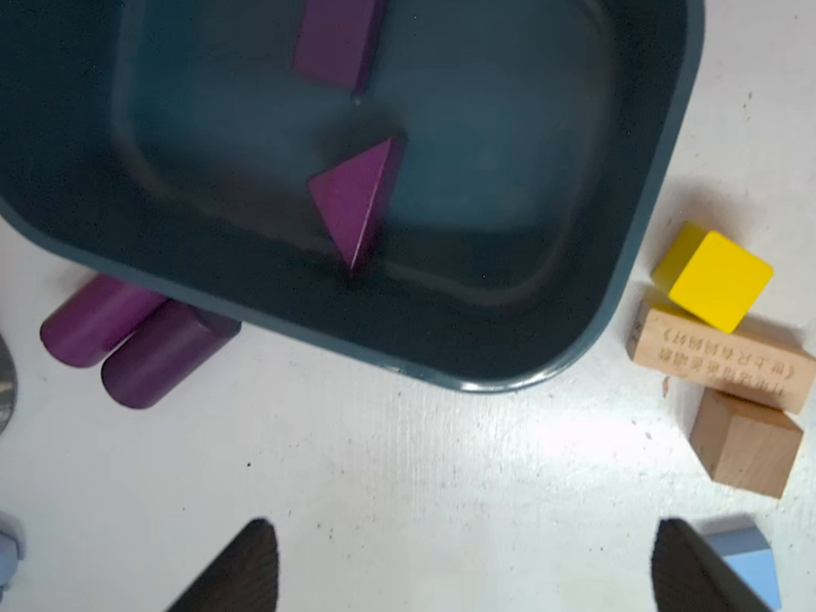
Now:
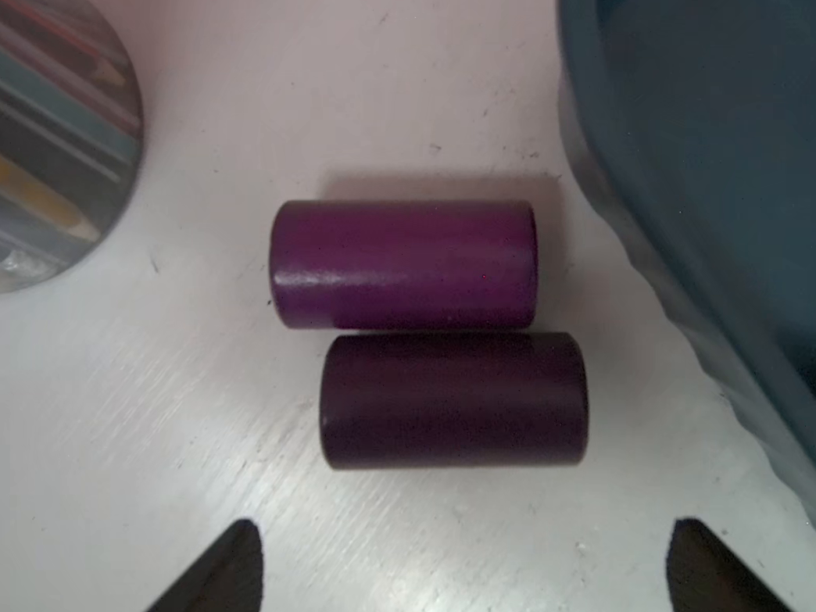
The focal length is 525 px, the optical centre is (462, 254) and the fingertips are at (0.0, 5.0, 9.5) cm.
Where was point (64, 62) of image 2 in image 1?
out of view
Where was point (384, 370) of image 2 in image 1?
[125, 361]
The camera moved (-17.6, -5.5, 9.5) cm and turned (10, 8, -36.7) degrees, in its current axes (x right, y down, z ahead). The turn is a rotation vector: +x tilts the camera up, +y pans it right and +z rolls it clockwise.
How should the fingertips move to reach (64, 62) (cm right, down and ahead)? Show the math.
Same point in image 1: out of view, so can't triangulate
Depth by eye ≈ 12.2 cm
Right of the camera ≈ -9.3 cm
Down from the camera ≈ -4.2 cm
Offset = (right, down, depth) - fingertips = (-9.3, -4.2, 12.2) - (0.0, 5.0, 9.5) = (-9.3, -9.2, 2.7) cm
Between the fingers? no
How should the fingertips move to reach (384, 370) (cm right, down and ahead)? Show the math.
Same point in image 1: (125, 361)
Lens distortion: small
With the camera's turn undone = (125, 361) rotated by (-10, -8, 36.7) degrees = (-18, 189)
Disparity in x = -18 - 384 = -402 px
Pixels from centre = -18 - 462 = -480 px
Depth = (focal length * move right - pixels from centre * move ahead) / disparity = (525 * (-17.6) - (-480) * 9.5) / (-402) = (-9240 - (-4560)) / (-402) = -4680 / (-402) = 11.6 cm
Right of the camera ≈ -1.7 cm
Down from the camera ≈ 2.4 cm
Offset = (right, down, depth) - fingertips = (-1.7, 2.4, 11.6) - (0.0, 5.0, 9.5) = (-1.7, -2.6, 2.1) cm
Between the fingers? no
